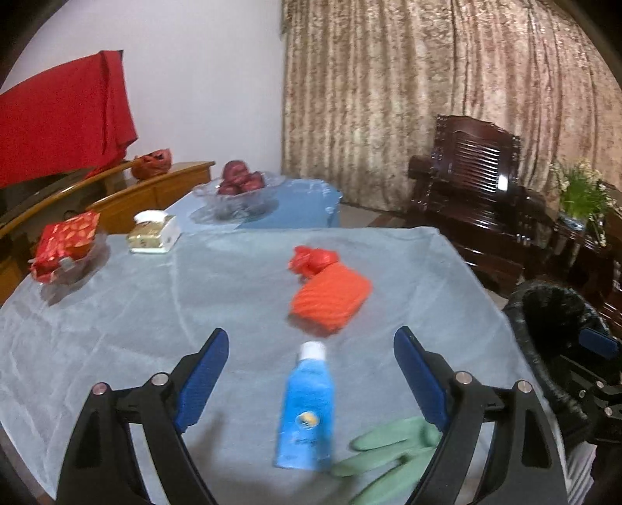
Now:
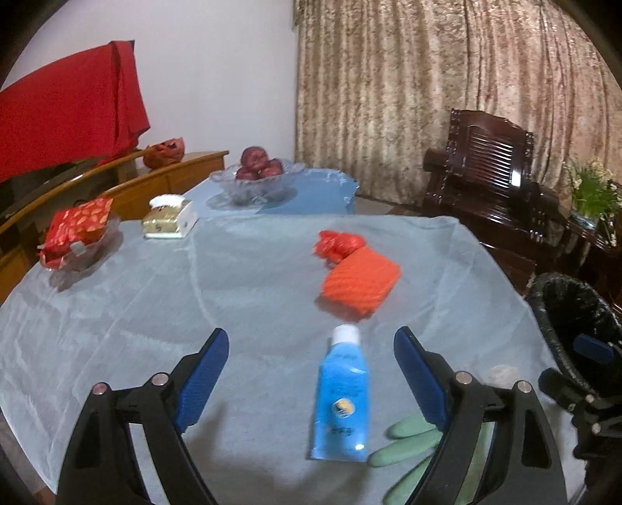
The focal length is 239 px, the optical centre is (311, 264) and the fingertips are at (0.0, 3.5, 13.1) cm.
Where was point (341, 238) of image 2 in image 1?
[314, 254]
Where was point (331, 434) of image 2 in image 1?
[295, 445]
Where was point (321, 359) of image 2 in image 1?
[289, 374]
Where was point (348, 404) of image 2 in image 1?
[312, 417]
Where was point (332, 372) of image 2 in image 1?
[298, 386]
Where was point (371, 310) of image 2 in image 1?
[338, 326]
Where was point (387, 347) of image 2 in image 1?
[356, 361]
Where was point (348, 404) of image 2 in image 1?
[312, 416]
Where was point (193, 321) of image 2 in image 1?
[174, 335]
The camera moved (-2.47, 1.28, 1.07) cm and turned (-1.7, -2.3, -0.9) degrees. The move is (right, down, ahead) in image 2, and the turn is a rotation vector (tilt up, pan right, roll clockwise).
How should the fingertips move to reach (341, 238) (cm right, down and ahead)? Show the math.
In image 1: (314, 254)
Lens distortion: small
With the camera's turn undone = (314, 254) rotated by (1.7, 2.3, 0.9) degrees = (324, 247)
Parallax in x = 324 - 341 = -17 px
Pixels from centre = 324 - 311 = 13 px
Depth = (focal length * move right - pixels from centre * move ahead) / parallax = (239 * (-2.47) - 13 * 1.07) / (-17) = (-590.33 - 13.91) / (-17) = -604.24 / (-17) = 35.5 cm
Right of the camera = (x - centre x) * depth / focal length = (341 - 311) * 35.5 / 239 = 4.5 cm
Down from the camera = (y - centre y) * depth / focal length = (238 - 264) * 35.5 / 239 = -3.9 cm
From the fingertips = (right, down, depth) - fingertips = (4.5, -3.9, 35.5) - (0.0, 3.5, 13.1) = (4.5, -7.4, 22.4) cm
Would the fingertips close on that exact spot? no
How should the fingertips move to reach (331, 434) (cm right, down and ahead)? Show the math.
In image 1: (295, 445)
Lens distortion: too large to triangulate
Depth ≈ 15.1 cm
Right of the camera ≈ 1.5 cm
Down from the camera ≈ 13.3 cm
From the fingertips = (right, down, depth) - fingertips = (1.5, 13.3, 15.1) - (0.0, 3.5, 13.1) = (1.5, 9.8, 2.0) cm
Would the fingertips close on that exact spot? no
